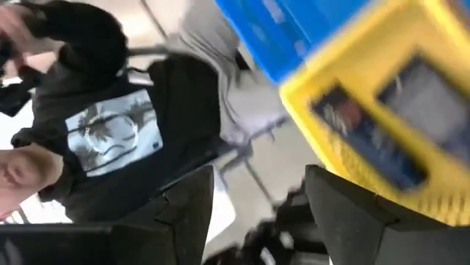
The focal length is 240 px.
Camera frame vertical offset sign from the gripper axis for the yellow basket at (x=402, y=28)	up
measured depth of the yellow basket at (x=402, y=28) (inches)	6.0
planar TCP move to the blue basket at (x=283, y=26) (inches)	1.3 to the right; 2.8 up
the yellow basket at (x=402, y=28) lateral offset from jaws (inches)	3.8 to the right
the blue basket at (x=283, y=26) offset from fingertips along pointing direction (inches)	5.8
